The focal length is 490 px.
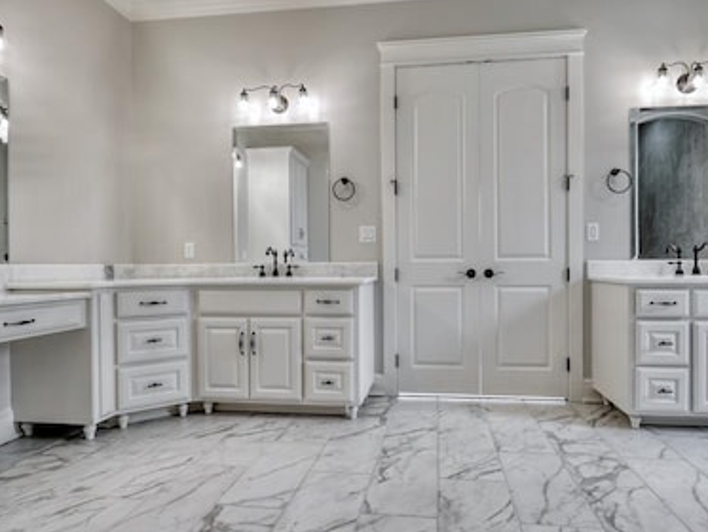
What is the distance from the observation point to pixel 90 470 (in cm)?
228

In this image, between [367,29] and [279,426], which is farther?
[367,29]

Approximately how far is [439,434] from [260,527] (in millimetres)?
1198

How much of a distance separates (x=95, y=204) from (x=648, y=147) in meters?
3.63

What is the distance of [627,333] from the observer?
8.48 feet

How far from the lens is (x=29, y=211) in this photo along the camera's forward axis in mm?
2889

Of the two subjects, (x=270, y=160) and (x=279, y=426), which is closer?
(x=279, y=426)

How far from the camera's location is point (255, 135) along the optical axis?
3562mm

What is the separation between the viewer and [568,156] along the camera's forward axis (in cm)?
313

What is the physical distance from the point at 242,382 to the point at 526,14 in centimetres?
301

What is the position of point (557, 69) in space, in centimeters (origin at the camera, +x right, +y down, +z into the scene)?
(134, -129, 315)

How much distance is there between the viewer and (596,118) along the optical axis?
313 cm

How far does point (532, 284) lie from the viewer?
3.18m

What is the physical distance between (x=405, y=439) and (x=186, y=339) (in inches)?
56.7

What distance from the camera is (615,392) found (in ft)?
8.98

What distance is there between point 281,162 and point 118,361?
1.66m

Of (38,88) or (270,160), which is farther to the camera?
(270,160)

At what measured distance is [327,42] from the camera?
348 cm

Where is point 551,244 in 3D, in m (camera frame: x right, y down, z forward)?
(1.31, -0.14, 3.16)

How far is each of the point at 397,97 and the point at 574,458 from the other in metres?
2.44

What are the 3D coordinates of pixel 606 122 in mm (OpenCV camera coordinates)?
(1659, -936, 3118)
